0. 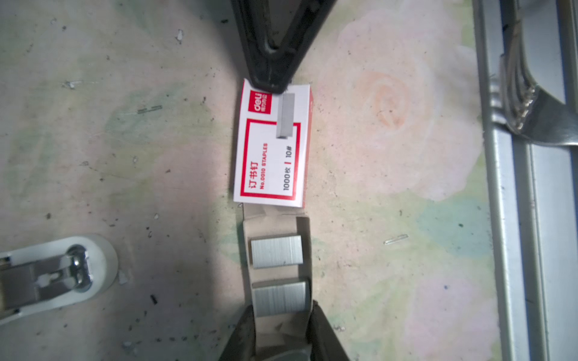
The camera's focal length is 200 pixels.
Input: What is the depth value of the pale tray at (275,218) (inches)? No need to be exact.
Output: 4 inches, roughly.
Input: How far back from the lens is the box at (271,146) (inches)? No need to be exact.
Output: Somewhere near 4 inches.
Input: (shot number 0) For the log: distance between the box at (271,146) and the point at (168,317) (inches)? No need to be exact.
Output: I'd say 4 inches.
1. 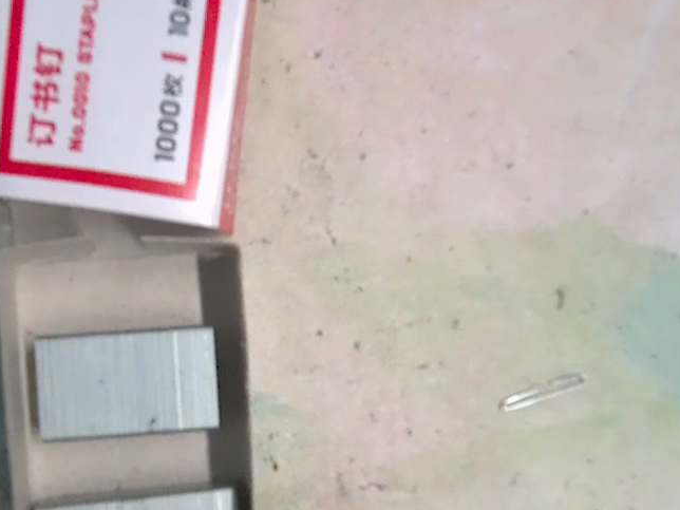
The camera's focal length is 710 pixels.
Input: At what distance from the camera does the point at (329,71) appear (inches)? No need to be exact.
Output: Somewhere near 4 inches.
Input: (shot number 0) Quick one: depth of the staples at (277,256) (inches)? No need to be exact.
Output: The camera is 3 inches from the staples at (277,256).
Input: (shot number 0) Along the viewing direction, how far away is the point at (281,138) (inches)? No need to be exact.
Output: Maybe 4 inches.
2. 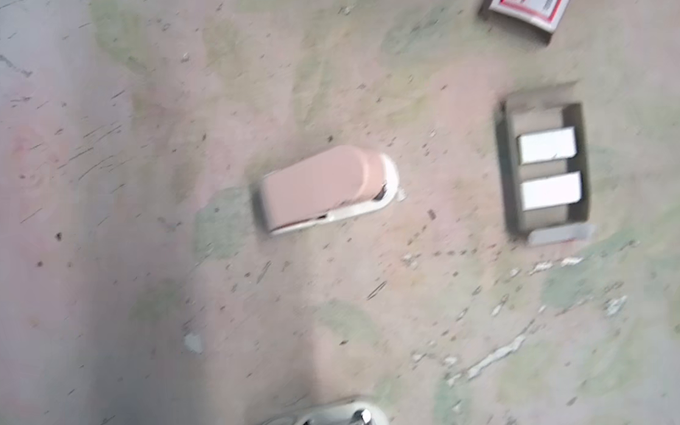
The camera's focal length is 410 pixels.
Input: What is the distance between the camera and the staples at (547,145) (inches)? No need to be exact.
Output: 8 inches from the camera.
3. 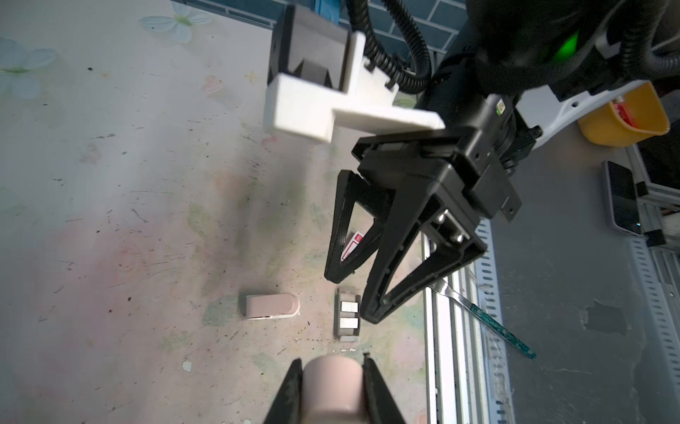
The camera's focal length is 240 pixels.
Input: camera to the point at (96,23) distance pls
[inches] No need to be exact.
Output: Roughly 15 inches.
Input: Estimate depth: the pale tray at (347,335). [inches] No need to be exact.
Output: About 12 inches from the camera.
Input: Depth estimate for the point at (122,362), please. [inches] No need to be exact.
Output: Its depth is about 10 inches.
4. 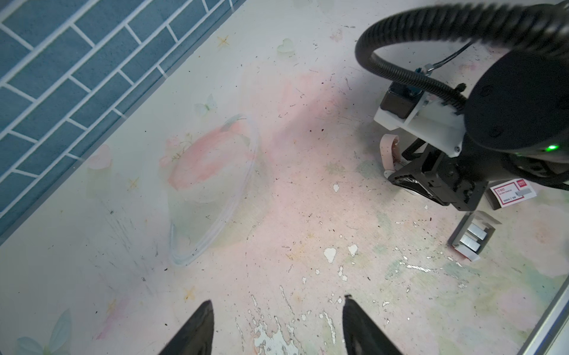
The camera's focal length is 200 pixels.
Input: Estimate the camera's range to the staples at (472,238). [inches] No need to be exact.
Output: I'd estimate 11 inches.
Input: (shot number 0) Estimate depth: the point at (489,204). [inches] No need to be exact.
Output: The point at (489,204) sits about 4 inches away.
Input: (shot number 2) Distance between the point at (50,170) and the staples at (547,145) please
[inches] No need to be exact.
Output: Around 11 inches.
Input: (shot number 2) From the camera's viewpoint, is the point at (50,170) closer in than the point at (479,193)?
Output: No.
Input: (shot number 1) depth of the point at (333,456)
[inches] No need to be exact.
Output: About 4 inches.
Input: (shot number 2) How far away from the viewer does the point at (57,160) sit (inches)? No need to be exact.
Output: That's 9 inches.
